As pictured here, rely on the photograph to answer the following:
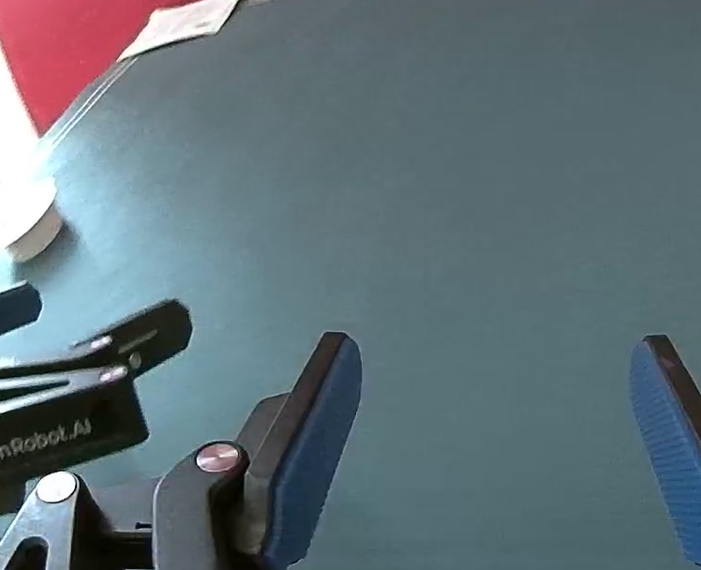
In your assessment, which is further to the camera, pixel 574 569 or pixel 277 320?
pixel 277 320

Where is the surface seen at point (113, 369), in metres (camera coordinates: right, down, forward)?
(-0.063, 0.024, 0.143)

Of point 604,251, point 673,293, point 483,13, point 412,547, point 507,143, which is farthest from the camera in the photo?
point 483,13

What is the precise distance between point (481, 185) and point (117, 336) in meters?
0.169

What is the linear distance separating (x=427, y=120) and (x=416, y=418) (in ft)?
0.586

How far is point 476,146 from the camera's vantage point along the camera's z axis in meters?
0.276

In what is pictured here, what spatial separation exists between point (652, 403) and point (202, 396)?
17.8 cm

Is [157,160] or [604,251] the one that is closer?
[604,251]

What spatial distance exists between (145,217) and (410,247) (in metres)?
0.178

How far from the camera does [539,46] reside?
1.059 ft

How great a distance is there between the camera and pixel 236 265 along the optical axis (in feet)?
0.904

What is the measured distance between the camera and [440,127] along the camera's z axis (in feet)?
0.973

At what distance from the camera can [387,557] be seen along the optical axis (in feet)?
0.530

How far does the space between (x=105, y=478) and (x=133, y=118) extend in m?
0.325

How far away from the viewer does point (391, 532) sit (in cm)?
16.7

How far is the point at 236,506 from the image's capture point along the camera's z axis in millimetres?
77

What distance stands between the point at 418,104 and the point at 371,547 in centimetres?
24.3

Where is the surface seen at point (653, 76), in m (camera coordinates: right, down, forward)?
(0.163, -0.112, 0.268)

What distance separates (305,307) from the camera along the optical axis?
0.243m

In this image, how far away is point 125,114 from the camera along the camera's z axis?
46.6 cm

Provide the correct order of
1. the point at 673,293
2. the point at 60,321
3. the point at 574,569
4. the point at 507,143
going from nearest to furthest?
the point at 574,569
the point at 673,293
the point at 507,143
the point at 60,321

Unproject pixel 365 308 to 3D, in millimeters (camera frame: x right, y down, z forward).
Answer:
(6, 9, 230)

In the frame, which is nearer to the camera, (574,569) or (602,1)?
(574,569)
